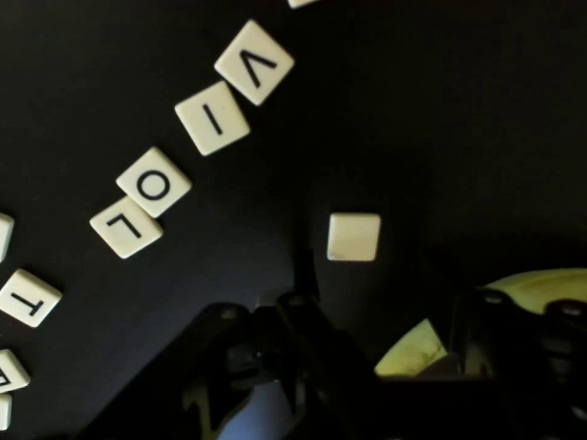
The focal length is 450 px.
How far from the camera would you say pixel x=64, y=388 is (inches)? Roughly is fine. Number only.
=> 8
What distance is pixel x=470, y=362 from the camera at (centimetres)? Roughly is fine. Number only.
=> 12
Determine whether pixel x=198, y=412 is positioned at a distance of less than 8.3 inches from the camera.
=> yes
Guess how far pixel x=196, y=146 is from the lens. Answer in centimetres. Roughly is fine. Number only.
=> 15
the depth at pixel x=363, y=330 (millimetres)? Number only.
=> 196
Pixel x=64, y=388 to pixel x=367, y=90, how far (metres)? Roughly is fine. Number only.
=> 0.18
